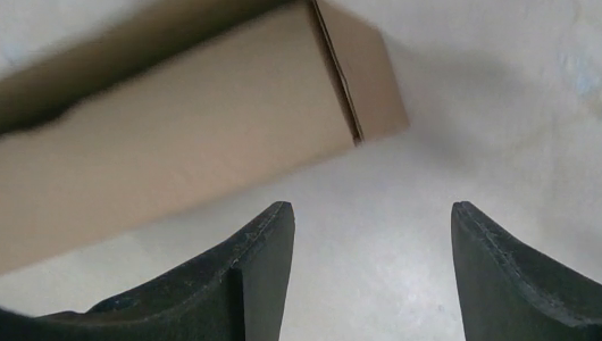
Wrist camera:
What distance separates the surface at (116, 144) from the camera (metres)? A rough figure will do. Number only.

0.19

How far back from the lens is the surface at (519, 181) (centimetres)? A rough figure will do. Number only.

22

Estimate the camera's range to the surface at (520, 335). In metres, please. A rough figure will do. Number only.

0.08

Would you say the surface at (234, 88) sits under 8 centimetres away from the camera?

no

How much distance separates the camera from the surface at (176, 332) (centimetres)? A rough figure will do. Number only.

7

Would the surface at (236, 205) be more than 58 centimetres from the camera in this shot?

no

